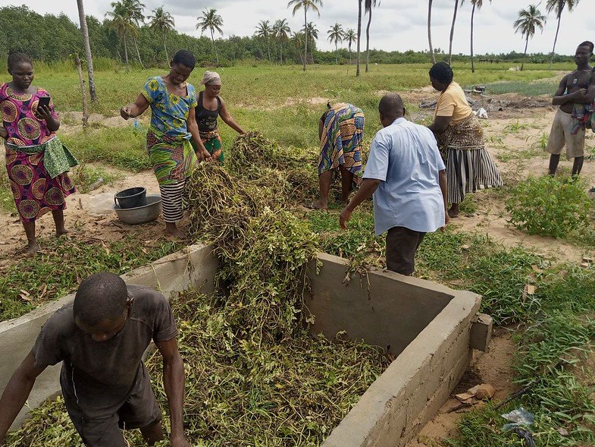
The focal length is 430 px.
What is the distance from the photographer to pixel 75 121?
11190mm

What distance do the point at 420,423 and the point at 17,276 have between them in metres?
3.38

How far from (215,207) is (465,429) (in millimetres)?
2811

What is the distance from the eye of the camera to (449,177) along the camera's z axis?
5.13 meters

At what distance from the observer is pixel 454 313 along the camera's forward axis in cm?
291

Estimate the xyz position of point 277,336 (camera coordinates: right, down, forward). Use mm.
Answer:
(-179, 985, 3727)

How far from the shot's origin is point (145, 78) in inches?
987

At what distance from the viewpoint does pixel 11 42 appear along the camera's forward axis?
1683 inches

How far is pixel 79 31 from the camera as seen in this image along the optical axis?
1999 inches

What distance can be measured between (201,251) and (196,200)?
61cm

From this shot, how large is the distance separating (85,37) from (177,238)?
1073cm

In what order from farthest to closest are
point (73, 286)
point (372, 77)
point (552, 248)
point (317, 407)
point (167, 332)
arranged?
1. point (372, 77)
2. point (552, 248)
3. point (73, 286)
4. point (317, 407)
5. point (167, 332)

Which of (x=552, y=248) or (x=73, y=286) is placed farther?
(x=552, y=248)

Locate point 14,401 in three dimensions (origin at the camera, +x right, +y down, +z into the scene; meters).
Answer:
(-1.15, 0.72, 1.73)

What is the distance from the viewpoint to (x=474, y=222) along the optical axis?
16.9 feet

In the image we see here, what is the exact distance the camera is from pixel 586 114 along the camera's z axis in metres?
5.94

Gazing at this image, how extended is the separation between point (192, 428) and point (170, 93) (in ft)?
9.68

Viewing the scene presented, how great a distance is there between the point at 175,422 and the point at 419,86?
23.8 meters

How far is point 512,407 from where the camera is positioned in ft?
8.33

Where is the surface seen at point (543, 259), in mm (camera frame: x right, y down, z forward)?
(2289, 338, 3981)

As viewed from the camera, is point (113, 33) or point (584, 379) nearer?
point (584, 379)

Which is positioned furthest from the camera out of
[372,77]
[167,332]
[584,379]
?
[372,77]

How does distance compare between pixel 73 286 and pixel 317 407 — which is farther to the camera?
pixel 73 286
